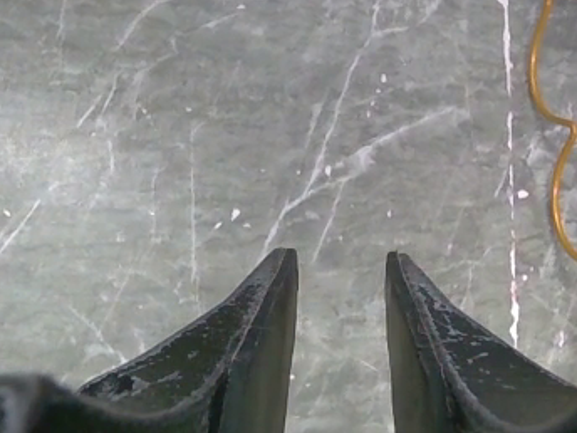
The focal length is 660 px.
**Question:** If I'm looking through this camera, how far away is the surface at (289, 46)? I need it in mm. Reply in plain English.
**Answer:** Roughly 439 mm from the viewpoint.

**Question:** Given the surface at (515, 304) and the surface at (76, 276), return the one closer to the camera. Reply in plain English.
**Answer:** Should be the surface at (76, 276).

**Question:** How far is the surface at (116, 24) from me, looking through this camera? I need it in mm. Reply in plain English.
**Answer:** Around 414 mm.

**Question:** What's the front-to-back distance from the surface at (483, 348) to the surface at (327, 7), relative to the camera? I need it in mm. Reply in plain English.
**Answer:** Depth difference is 363 mm.

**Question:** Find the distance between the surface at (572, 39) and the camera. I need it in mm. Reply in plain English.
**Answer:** About 502 mm.

